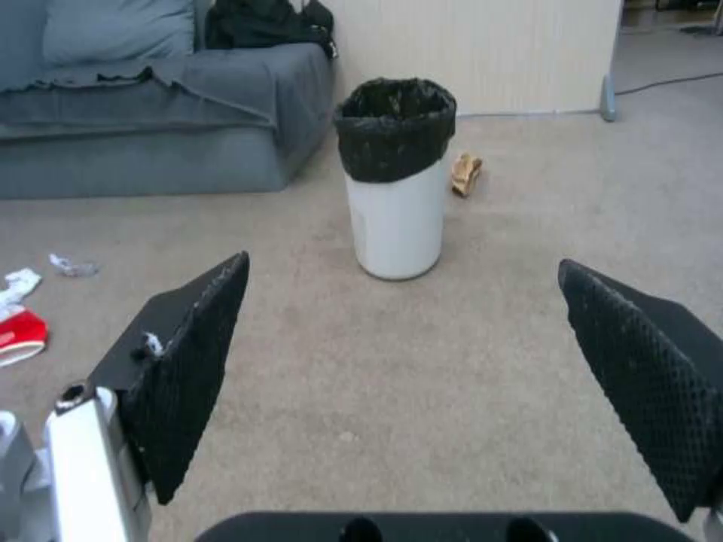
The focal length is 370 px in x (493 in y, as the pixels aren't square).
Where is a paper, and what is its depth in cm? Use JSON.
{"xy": [466, 173], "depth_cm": 107.3}
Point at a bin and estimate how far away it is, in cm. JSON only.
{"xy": [396, 175], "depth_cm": 69.5}
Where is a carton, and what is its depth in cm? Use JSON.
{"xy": [21, 335], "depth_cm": 73.5}
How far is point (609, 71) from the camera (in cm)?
154.1
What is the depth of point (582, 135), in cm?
136.1
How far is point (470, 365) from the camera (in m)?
0.60
